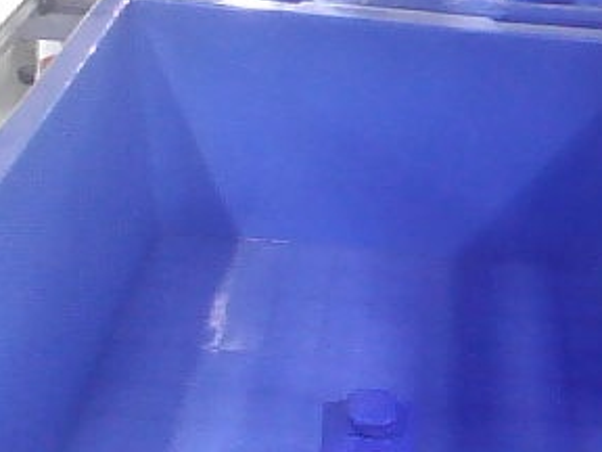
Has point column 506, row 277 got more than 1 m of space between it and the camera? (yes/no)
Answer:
no
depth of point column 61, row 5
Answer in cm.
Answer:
117.1 cm
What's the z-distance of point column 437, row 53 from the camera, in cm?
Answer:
63.9 cm
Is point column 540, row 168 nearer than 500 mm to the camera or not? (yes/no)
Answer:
no
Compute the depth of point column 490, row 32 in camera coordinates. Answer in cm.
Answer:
62.8 cm
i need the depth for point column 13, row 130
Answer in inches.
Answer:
19.8 in
